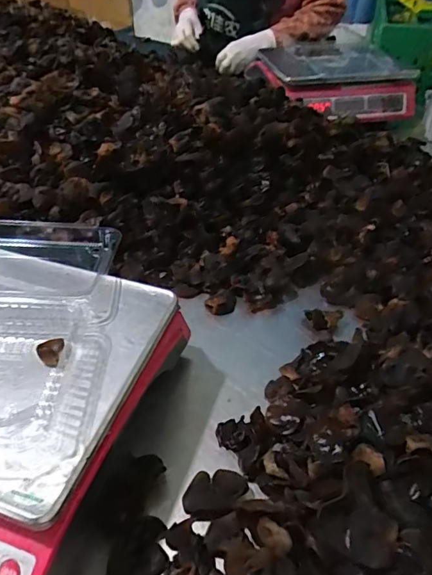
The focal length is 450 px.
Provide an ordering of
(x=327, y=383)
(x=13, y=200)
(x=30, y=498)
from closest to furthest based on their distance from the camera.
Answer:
(x=30, y=498), (x=327, y=383), (x=13, y=200)

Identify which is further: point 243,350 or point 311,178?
point 311,178

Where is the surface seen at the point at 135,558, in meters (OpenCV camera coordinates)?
(-0.062, 0.208, 0.344)

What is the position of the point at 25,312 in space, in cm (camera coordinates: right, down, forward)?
(-16.9, 2.2, 39.8)

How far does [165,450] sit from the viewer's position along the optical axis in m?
0.42

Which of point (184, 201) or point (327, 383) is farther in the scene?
point (184, 201)

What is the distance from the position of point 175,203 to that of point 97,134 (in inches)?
5.97

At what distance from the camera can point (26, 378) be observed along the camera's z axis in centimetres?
34.8

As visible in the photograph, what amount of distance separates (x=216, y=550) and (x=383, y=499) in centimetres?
14.1

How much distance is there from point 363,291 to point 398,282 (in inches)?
1.70

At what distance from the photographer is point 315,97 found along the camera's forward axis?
92.7 centimetres

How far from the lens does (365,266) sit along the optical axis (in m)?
0.59

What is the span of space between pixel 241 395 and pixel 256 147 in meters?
0.40

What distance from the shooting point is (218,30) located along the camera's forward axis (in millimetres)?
1296

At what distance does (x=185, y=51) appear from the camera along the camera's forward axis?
130.2 centimetres

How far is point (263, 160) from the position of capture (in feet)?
2.19

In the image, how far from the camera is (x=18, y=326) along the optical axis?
15.18 inches

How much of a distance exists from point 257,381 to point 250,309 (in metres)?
0.11

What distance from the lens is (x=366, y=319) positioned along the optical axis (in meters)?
0.55

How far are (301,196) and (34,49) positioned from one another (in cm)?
50.7

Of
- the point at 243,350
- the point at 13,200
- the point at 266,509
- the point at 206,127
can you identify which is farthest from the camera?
the point at 206,127

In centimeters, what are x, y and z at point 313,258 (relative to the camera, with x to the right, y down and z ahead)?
(13.0, -3.9, 60.1)

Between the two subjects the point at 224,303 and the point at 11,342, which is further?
the point at 224,303
